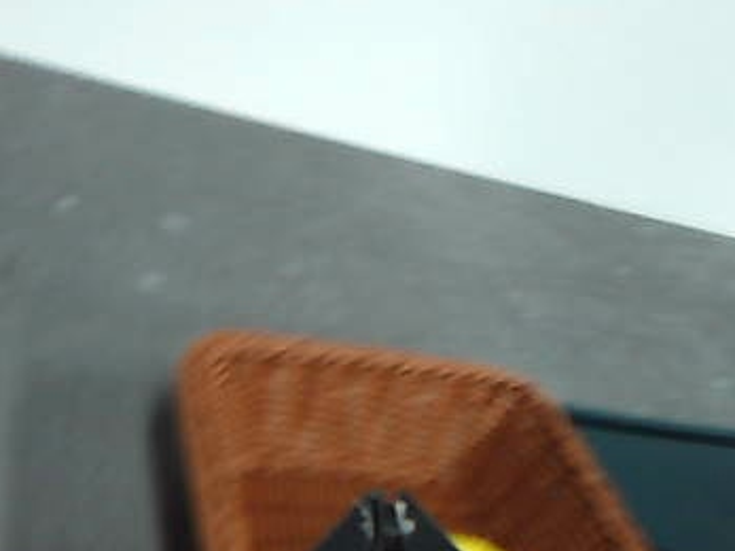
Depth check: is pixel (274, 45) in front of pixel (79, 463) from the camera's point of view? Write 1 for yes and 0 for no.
0

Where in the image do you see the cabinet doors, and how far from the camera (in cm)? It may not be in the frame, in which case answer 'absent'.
absent

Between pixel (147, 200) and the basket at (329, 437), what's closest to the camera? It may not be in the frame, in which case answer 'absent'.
The basket at (329, 437)

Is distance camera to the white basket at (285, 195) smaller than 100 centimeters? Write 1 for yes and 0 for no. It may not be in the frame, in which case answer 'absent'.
absent

